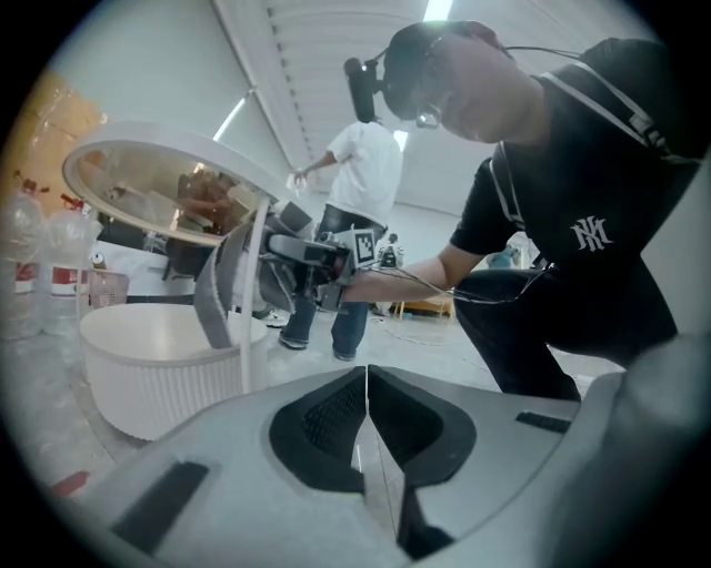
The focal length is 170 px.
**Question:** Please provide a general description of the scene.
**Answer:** A person in dark clothing, wearing head-mounted equipment, leans down and holds a device near a white ribbed container with a round raised top. Another person in a white shirt stands in the background of a bright indoor space. The dark jaws of a gripper are visible in the foreground.

**Question:** How much distance separates the camera from the spot at pixel [296, 134] in cm? Answer in a sentence.
**Answer:** The spot at pixel [296, 134] lies at roughly 238 cm from the camera.

**Question:** the depth at the spot at pixel [232, 273] in cm? Answer in a sentence.
**Answer:** The spot at pixel [232, 273] appears at a camera distance of 18 cm.

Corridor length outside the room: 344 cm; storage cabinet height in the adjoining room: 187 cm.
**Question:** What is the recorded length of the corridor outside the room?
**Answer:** The recorded length of the corridor is 344 cm.

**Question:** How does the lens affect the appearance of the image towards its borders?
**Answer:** The wide-angle lens bends the scene noticeably, and the corners of the image are black.

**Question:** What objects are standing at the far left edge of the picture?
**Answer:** They are large transparent plastic bottles.

